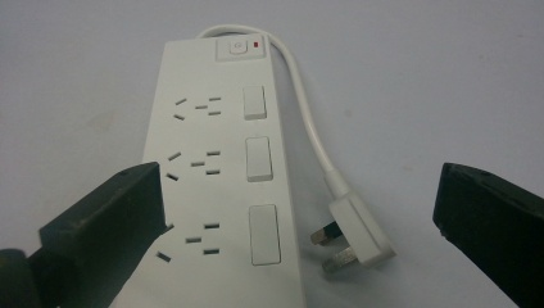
> Is the plug at column 356, row 238 nearer to the camera than the surface at column 517, row 100, or the other way round?
the plug at column 356, row 238
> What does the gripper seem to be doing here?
It seems to be approaching a power strip with its fingers open, perhaps to handle it or its plug.
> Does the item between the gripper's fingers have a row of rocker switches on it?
Yes, it does.
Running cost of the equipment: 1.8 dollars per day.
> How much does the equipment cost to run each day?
It costs 1.8 dollars per day to run.
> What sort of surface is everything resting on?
It is a plain, pale greyish surface with nothing else on it.
